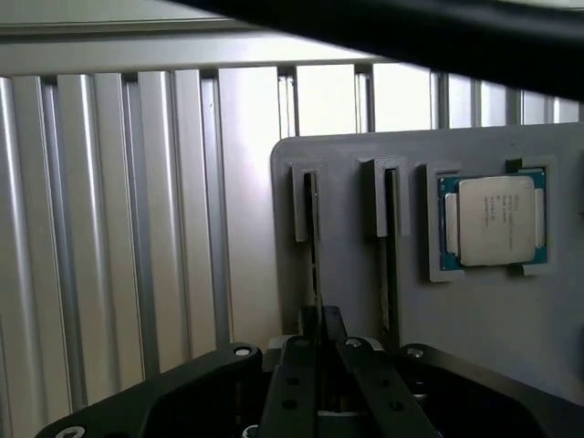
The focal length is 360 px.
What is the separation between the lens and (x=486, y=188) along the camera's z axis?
0.168 metres

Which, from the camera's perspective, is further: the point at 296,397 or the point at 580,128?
the point at 580,128

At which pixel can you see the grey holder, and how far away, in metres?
(351, 274), 0.183 metres

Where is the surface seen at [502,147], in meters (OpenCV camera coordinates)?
(0.108, -0.039, 0.183)

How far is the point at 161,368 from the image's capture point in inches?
7.39

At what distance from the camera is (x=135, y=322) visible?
18.6 cm

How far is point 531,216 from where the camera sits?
0.171 m

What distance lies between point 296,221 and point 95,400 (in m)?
0.143

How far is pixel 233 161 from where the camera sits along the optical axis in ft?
0.602

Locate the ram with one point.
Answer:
[313,247]

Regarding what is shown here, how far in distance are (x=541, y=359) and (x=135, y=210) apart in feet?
0.754

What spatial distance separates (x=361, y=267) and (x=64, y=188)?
15.8 centimetres

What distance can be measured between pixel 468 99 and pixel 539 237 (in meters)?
0.079

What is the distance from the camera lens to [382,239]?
172mm

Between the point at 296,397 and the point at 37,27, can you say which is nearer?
the point at 296,397

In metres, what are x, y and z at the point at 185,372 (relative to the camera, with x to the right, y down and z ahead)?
(-0.027, 0.038, 0.092)

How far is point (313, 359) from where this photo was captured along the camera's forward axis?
0.101 metres

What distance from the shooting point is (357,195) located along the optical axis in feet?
0.595
